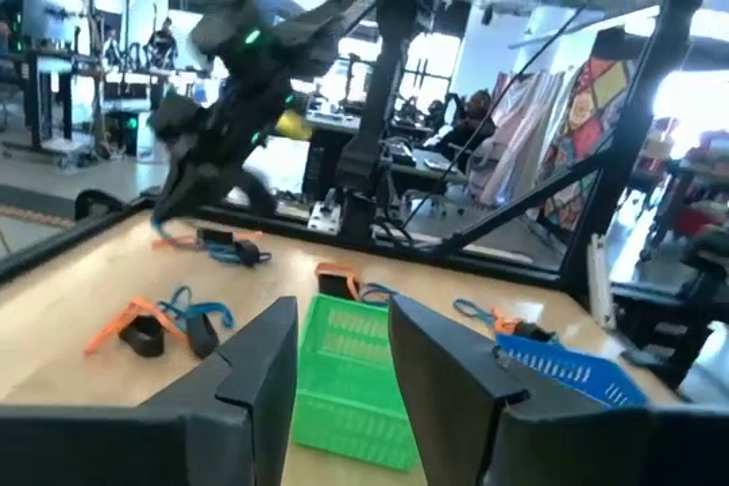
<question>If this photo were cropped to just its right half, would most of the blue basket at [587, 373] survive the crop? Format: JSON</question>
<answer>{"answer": "yes"}</answer>
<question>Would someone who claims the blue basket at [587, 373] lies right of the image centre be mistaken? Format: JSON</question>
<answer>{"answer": "no"}</answer>
